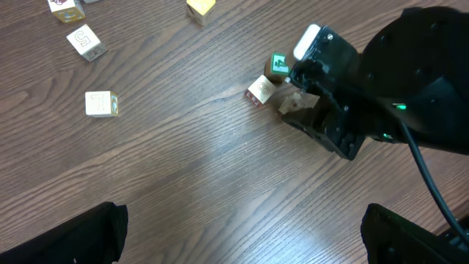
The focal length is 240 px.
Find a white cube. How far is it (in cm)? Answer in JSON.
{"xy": [100, 104], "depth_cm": 30.0}
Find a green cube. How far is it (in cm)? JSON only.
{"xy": [278, 65], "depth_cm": 33.5}
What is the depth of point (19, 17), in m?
0.323
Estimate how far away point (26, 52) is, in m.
0.321
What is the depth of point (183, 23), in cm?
35.2
